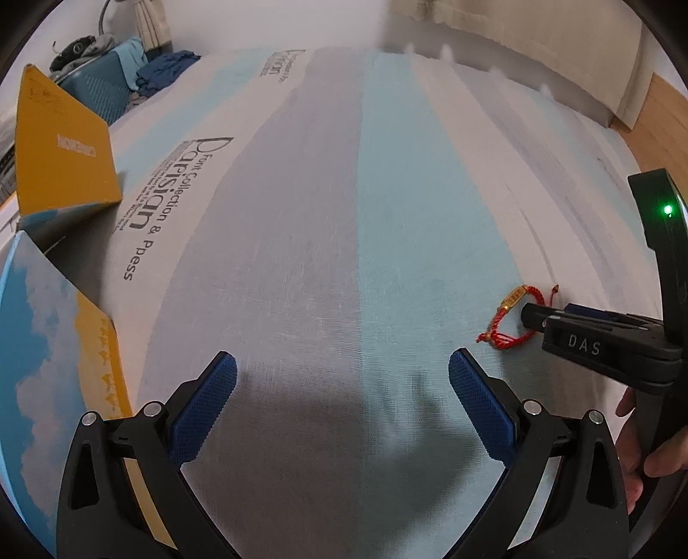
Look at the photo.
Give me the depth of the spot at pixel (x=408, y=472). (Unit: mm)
120
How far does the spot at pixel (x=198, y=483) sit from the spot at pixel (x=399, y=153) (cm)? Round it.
38
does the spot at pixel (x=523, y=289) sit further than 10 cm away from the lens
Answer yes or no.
Yes.
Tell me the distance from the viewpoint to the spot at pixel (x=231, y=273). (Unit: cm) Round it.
19
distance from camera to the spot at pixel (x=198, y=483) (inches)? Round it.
4
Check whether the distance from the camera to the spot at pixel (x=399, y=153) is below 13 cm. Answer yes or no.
No.
